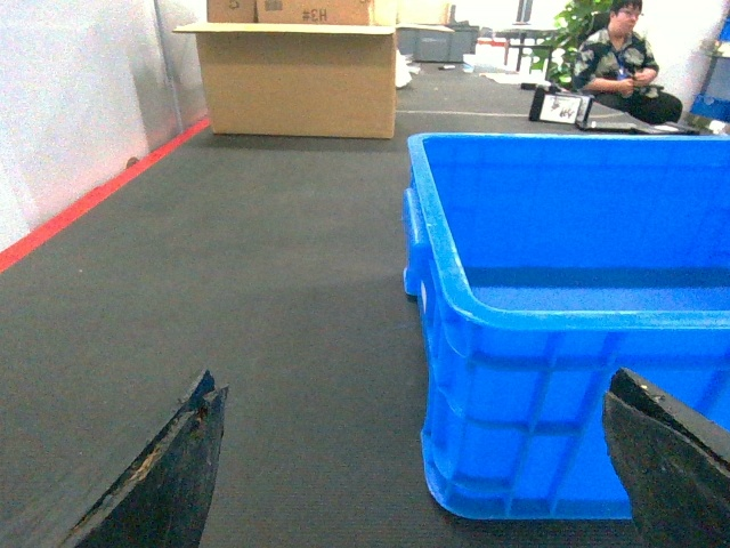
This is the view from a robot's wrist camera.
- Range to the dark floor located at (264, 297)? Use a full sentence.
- From the viewpoint of this photo, the dark floor located at (264, 297) is 20.8 inches away.
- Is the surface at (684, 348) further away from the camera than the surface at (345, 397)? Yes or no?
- no
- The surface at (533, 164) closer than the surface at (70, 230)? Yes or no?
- yes
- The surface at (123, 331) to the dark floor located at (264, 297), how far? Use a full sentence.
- The surface at (123, 331) and the dark floor located at (264, 297) are 5.8 inches apart.
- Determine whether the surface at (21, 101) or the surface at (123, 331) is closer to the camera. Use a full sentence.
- Comparing the surface at (21, 101) and the surface at (123, 331), the smaller distance from the camera belongs to the surface at (123, 331).
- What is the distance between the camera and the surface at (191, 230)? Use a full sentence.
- The camera is separated from the surface at (191, 230) by 26.9 inches.
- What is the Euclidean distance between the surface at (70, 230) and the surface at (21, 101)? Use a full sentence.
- The distance of the surface at (70, 230) from the surface at (21, 101) is about 8.0 inches.
